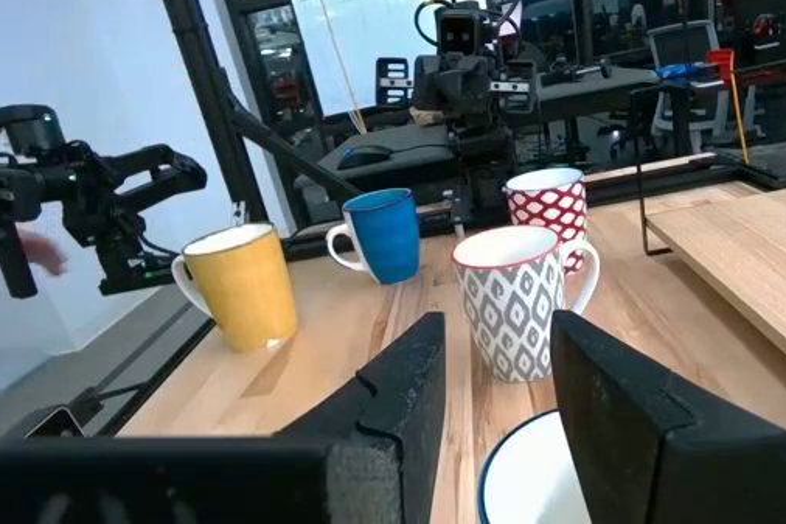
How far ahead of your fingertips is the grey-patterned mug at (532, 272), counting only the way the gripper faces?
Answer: 23.0 centimetres
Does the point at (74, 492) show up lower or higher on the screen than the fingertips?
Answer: Lower
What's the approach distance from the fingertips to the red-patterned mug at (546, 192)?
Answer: 39.8 centimetres
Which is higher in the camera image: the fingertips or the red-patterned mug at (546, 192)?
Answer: The red-patterned mug at (546, 192)
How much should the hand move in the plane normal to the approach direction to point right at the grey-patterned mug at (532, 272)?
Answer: Right: 4.4 centimetres / down: 8.6 centimetres
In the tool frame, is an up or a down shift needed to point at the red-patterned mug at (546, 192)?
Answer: Down
